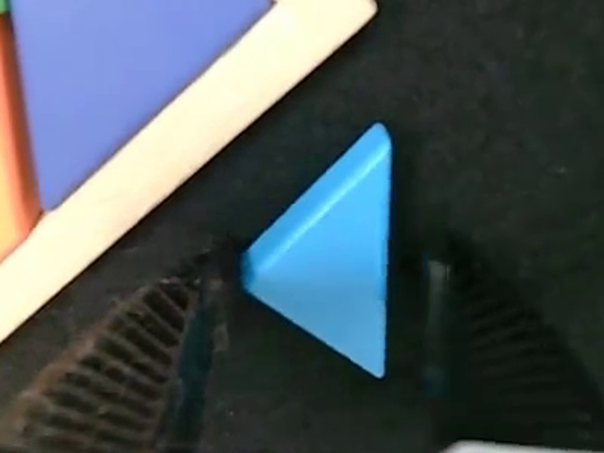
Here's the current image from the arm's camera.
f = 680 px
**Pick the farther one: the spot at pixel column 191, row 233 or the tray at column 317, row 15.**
The spot at pixel column 191, row 233.

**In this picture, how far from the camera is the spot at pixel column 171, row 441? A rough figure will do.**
Around 9 cm.

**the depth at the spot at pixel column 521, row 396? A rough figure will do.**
Around 9 cm.

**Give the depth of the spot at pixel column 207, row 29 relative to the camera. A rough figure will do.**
Around 9 cm.

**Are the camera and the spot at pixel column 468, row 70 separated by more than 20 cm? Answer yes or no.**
No.

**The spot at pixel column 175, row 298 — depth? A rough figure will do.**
Around 11 cm.

